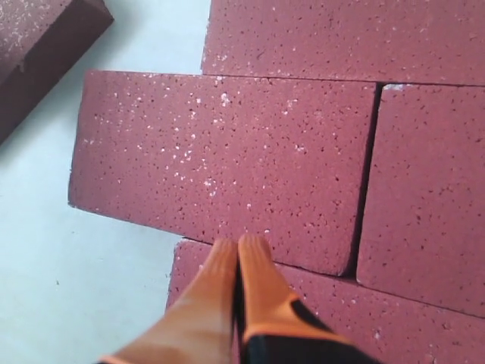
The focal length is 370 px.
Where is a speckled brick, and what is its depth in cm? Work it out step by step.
Location: (421, 253)
Edge pixels: (421, 86), (421, 300)
Apparent span = 300 - 86 = 214 px
Physical span: about 11.8 cm
Distance from the camera = focal length * physical span / apparent span = 370 * 11.8 / 214 = 20.4 cm
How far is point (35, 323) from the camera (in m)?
0.394
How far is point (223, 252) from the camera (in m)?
0.103
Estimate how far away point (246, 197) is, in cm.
25.1
